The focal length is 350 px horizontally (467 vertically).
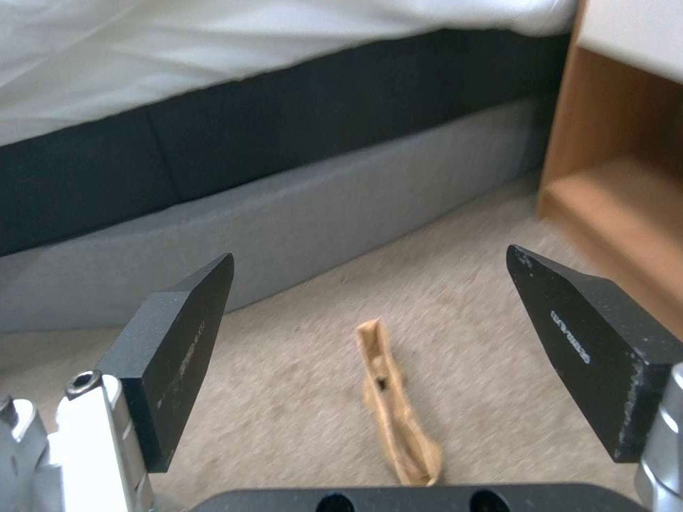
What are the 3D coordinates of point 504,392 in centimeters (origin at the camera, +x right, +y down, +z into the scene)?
(24.6, 15.7, 52.6)

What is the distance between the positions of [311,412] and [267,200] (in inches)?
10.99

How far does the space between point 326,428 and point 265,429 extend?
0.322 feet

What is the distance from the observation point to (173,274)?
0.628 m

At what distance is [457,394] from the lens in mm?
533

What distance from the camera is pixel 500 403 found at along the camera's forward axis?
20.31 inches

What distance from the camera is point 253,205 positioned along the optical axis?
0.602 m

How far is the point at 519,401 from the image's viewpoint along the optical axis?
516 millimetres

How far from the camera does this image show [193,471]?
1.691 ft

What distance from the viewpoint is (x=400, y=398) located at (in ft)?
1.652

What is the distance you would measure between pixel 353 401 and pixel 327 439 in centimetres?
6.0

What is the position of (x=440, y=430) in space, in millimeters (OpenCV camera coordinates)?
(141, 191, 503)

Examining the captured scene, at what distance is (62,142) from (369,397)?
54.8cm

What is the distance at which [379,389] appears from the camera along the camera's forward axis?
0.531 meters

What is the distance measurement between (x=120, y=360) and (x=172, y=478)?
20.83 inches

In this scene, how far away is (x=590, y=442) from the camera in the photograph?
0.470 metres

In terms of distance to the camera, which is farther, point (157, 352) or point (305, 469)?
point (305, 469)

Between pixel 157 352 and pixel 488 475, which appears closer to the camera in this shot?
pixel 157 352

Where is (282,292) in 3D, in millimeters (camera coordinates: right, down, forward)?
(-128, 57, 724)

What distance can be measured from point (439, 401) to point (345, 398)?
146mm
